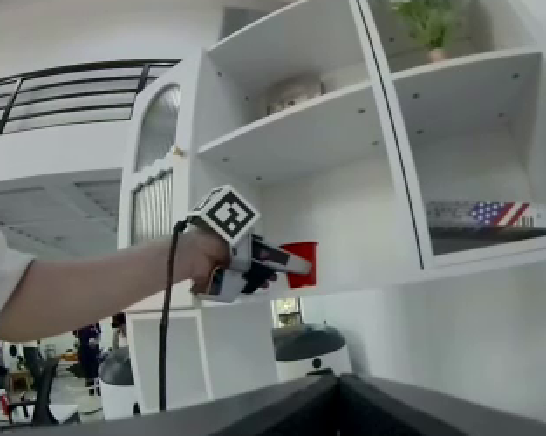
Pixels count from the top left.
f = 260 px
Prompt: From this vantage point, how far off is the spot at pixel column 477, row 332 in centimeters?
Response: about 57.8cm

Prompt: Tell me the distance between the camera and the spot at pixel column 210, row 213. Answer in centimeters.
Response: about 36.8cm

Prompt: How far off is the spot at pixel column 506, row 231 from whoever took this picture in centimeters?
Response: about 27.4cm

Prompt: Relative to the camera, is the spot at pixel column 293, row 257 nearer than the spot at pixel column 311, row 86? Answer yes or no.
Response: yes

